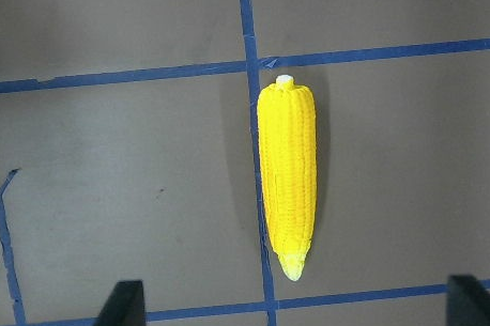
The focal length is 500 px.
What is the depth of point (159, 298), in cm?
48.4
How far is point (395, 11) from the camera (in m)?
0.438
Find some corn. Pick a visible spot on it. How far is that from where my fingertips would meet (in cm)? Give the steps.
Where the fingertips would meet: at (292, 289), depth ≈ 16.0 cm
Corn: at (286, 108), depth ≈ 40.2 cm
Ahead = object depth - fingertip depth = 40.2 - 16.0 = 24.2 cm
Right of the fingertips ≈ 1.3 cm
Down from the fingertips ≈ -6.0 cm
Straight-line distance = sqrt(ahead^2 + right^2 + down^2) = sqrt(24.2^2 + 1.3^2 + (-6.0)^2) = 25.0 cm
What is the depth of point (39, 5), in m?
0.427
